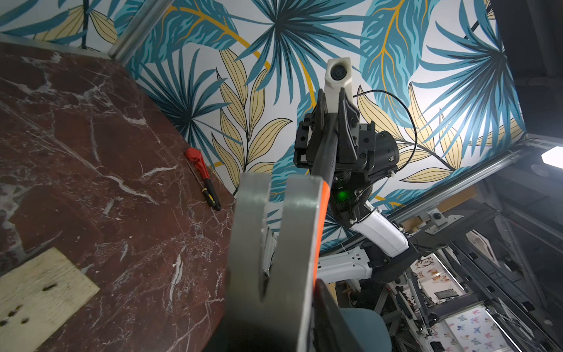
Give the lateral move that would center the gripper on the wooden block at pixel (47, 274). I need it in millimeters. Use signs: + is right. -285
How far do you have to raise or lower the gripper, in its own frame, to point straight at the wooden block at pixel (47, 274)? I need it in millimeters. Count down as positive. 122
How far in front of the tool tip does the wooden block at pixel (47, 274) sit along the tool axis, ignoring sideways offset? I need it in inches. 4.0
